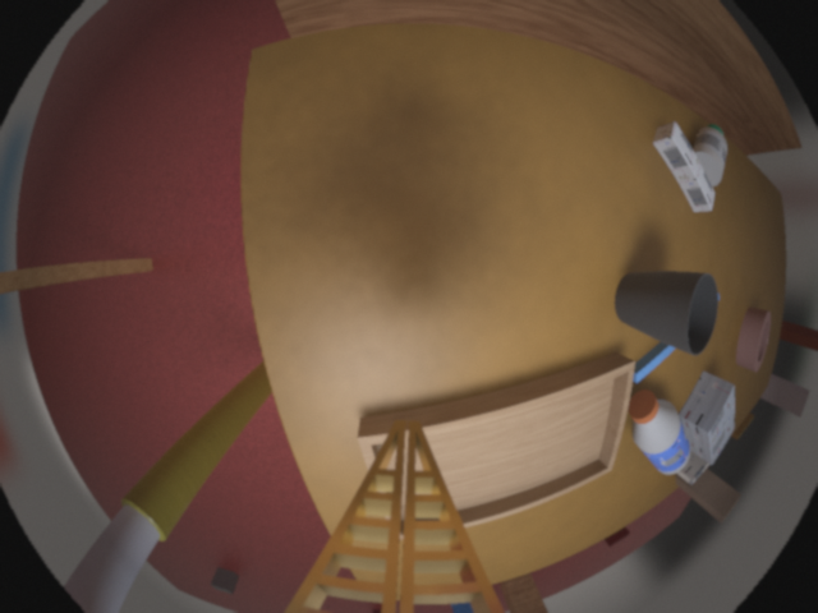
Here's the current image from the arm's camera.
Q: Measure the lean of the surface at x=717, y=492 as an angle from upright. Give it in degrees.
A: Approximately 0 deg.
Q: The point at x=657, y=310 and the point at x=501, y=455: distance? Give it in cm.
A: Approximately 16 cm.
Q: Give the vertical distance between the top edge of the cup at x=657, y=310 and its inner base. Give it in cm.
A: Approximately 8 cm.
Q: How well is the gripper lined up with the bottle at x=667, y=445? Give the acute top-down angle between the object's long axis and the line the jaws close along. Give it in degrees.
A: Approximately 36 deg.
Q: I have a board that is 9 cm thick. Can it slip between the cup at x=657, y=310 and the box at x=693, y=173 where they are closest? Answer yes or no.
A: Yes.
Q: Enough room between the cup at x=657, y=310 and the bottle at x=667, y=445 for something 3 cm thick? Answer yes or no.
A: Yes.
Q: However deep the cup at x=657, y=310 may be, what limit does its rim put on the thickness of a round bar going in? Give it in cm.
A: Approximately 6 cm.
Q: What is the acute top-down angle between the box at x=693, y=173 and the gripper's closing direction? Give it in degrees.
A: Approximately 33 deg.
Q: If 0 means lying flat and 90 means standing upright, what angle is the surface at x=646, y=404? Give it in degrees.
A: Approximately 89 deg.
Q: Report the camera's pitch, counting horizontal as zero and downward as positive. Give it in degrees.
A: Approximately 79 deg.
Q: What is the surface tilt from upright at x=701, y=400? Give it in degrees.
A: Approximately 0 deg.
